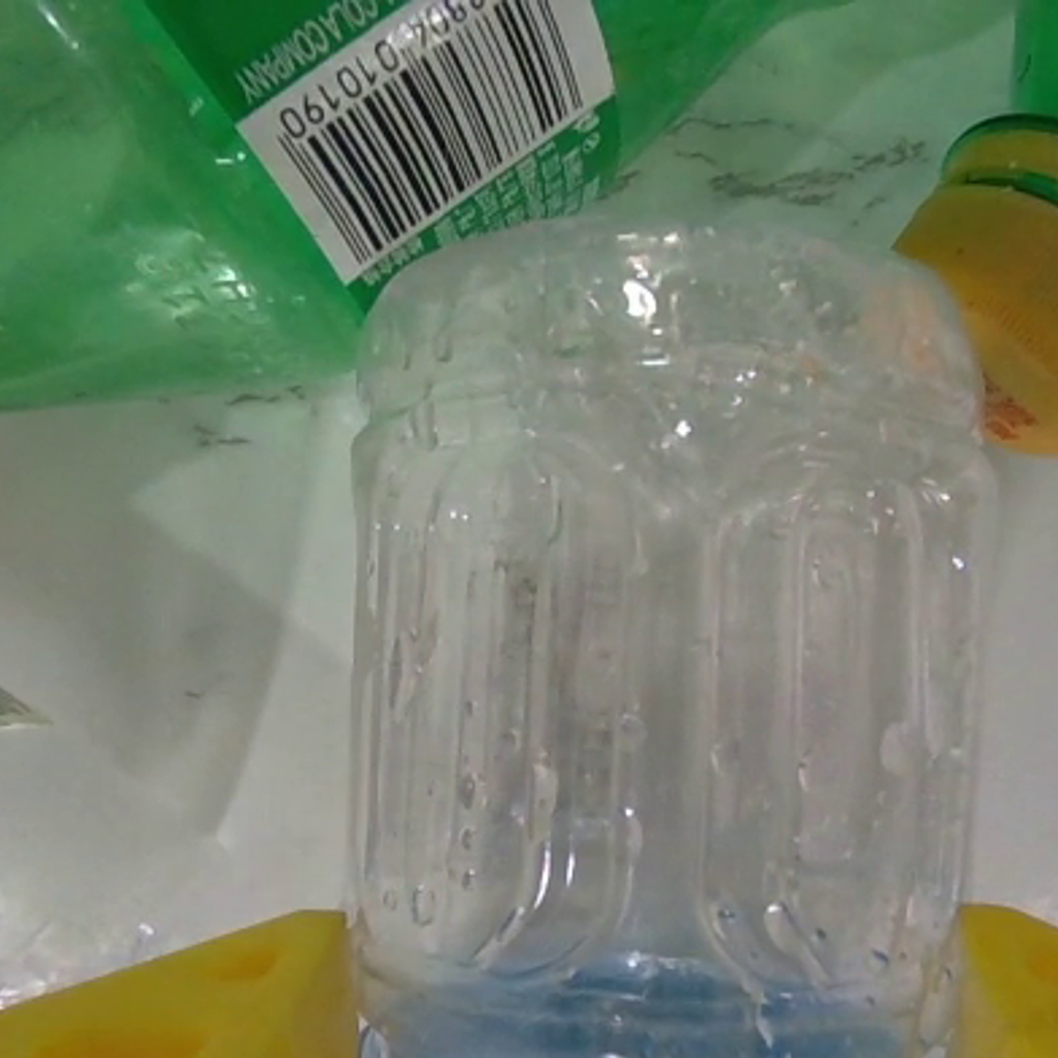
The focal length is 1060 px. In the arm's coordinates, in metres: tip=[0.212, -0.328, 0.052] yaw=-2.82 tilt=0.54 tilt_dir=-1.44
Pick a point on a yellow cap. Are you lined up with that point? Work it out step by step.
Yellow cap: pixel (1056, 298)
Going straight down, the gripper lands at: (644, 972)
Offset right in the image ≈ 0.040 m
Offset up in the image ≈ 0.065 m
Image right, in the arm's axes = (cos(yaw), sin(yaw)) = (cos(-2.82), sin(-2.82)) = (-0.949, -0.316)
Image up, in the arm's axes = (-sin(yaw), cos(yaw)) = (0.316, -0.949)
Move = offset right × image right + offset up × image up = 0.040 × (-0.949, -0.316) + 0.065 × (0.316, -0.949) = (-0.017, -0.074) m
Goal = tip + move = (0.212, -0.328) + (-0.017, -0.074) = (0.195, -0.402) m
Distance to move = √((-0.017)² + (-0.074)²) = 0.076 m
Lined up (within 0.02 m)? 0.076 ≥ 0.02, so no
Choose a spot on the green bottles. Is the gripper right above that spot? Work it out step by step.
Green bottles: pixel (17, 217)
Going straight down, the gripper lands at: (644, 972)
Offset right in the image ≈ -0.052 m
Offset up in the image ≈ 0.064 m
Image right, in the arm's axes = (cos(yaw), sin(yaw)) = (cos(-2.82), sin(-2.82)) = (-0.949, -0.316)
Image up, in the arm's axes = (-sin(yaw), cos(yaw)) = (0.316, -0.949)
Move = offset right × image right + offset up × image up = -0.052 × (-0.949, -0.316) + 0.064 × (0.316, -0.949) = (0.070, -0.044) m
Goal = tip + move = (0.212, -0.328) + (0.070, -0.044) = (0.282, -0.372) m
Distance to move = √(0.070² + (-0.044)²) = 0.083 m
Lined up (within 0.02 m)? 0.083 ≥ 0.02, so no
